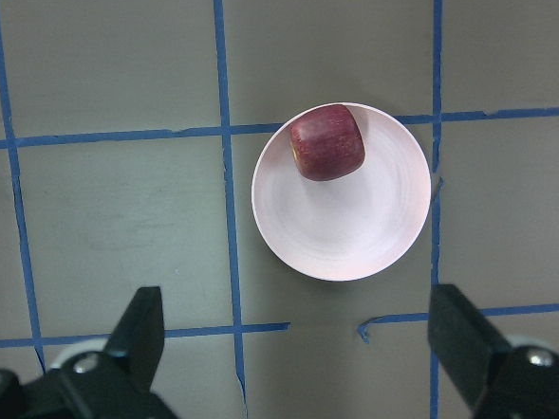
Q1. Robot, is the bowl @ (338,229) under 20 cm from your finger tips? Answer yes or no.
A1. no

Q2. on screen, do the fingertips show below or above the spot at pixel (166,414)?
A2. above

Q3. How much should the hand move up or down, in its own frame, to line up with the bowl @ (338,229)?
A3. 8.0 cm down

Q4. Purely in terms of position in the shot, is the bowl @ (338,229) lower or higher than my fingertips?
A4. higher

